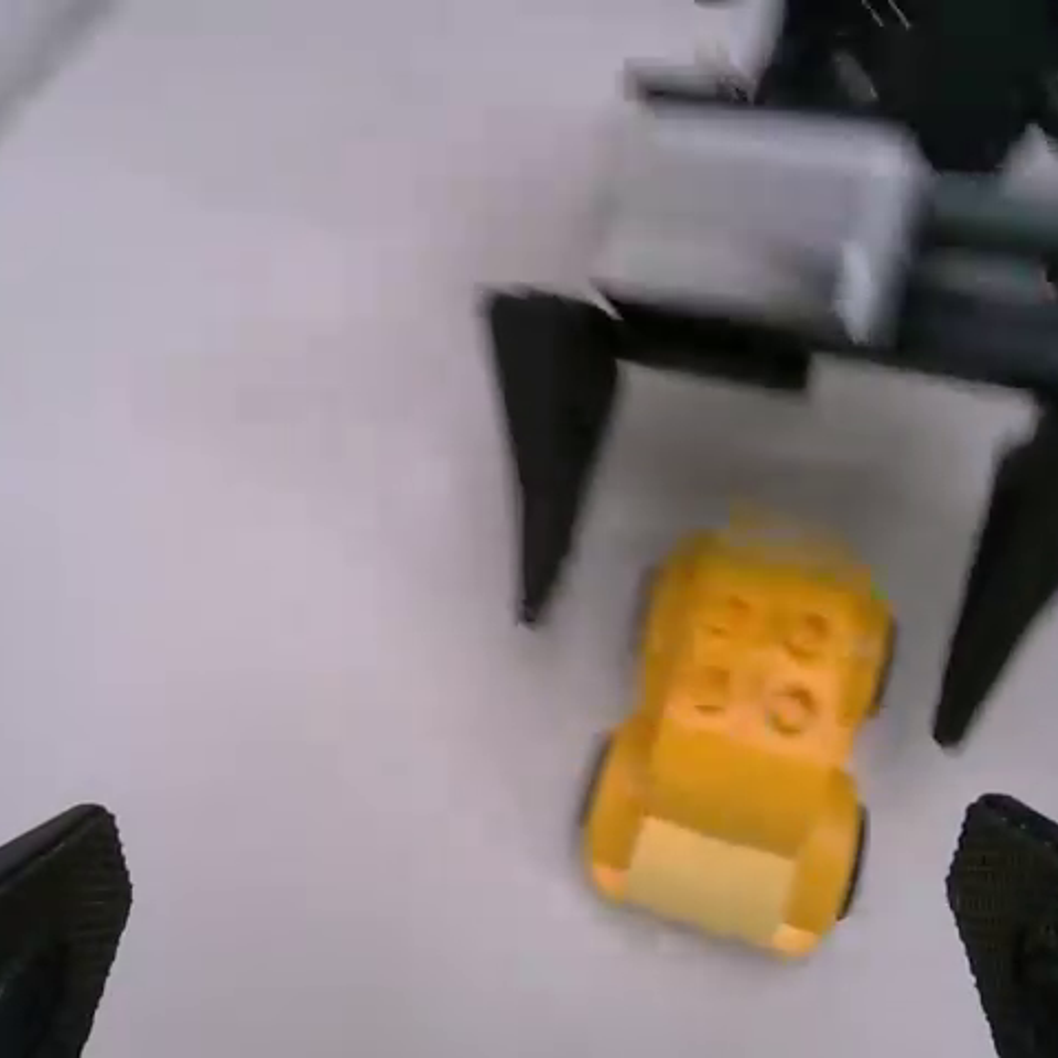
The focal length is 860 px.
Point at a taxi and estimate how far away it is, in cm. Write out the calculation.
Location: (739, 752)
Opposite edges: (697, 926), (803, 546)
Apparent span = √((803 − 697)² + (926 − 546)²) = 395 px
True span ≈ 8.3 cm
Depth = focal length × true span ÷ apparent span = 860 × 8.3 ÷ 395 = 18.1 cm
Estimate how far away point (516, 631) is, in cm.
23.0
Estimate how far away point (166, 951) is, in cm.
20.1
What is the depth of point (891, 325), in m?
0.15
